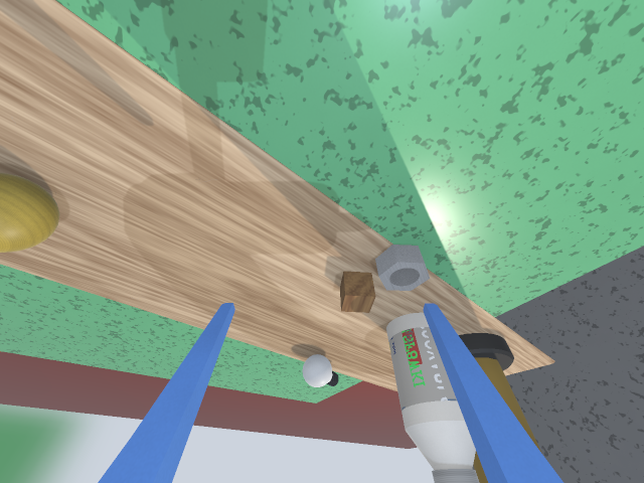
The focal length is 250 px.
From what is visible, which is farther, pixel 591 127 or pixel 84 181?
pixel 84 181

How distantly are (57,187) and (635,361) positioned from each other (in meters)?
0.72

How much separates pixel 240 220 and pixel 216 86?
0.08m

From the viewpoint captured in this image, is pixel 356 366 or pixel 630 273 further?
pixel 630 273

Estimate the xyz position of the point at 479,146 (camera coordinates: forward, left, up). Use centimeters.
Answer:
(13.2, -8.2, 5.0)

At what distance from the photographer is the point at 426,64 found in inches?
4.24

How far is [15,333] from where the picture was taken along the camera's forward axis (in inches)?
11.17

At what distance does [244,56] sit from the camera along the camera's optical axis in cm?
10.6

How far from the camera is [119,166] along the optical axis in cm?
14.1

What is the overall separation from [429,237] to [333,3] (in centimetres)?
13.9

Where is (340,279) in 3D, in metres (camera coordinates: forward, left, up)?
(0.210, -0.015, -0.031)

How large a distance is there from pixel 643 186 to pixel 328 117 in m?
0.19

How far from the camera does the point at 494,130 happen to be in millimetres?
126

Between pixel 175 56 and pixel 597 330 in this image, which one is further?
pixel 597 330

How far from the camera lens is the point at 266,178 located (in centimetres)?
14.6

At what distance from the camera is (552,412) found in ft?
1.47

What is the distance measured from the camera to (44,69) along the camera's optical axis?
0.11 metres
